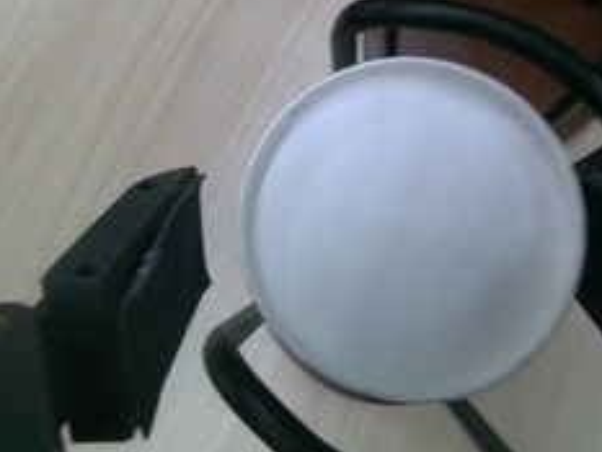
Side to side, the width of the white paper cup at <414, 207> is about 5.4 cm.
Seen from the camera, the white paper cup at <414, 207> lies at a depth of 9.6 cm.
